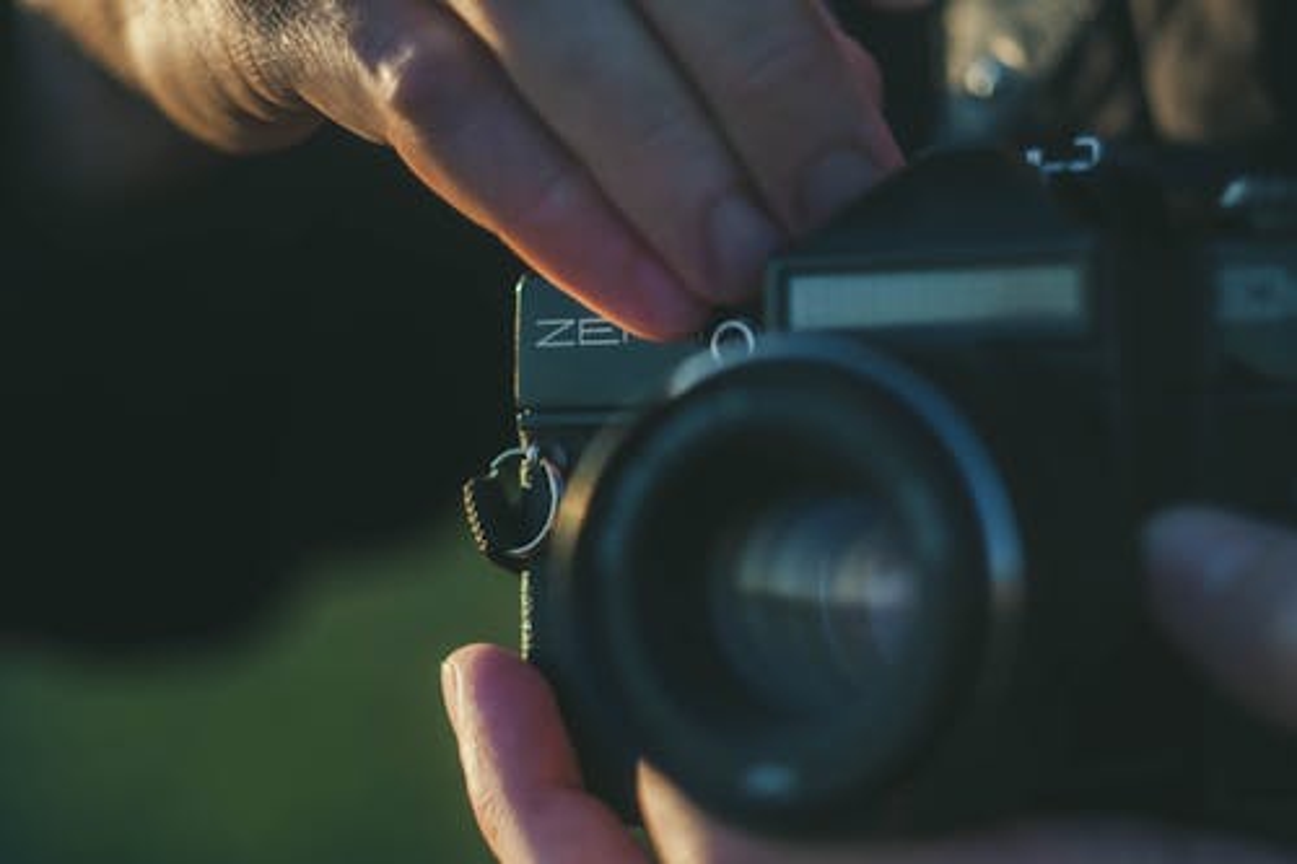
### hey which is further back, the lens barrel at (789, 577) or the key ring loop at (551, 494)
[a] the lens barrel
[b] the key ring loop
b

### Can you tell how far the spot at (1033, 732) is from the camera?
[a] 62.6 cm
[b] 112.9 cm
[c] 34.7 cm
c

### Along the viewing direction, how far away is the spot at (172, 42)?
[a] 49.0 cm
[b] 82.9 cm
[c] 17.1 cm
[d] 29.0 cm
a

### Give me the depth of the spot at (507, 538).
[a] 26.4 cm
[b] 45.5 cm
b

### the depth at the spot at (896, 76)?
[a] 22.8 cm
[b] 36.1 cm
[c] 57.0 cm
c

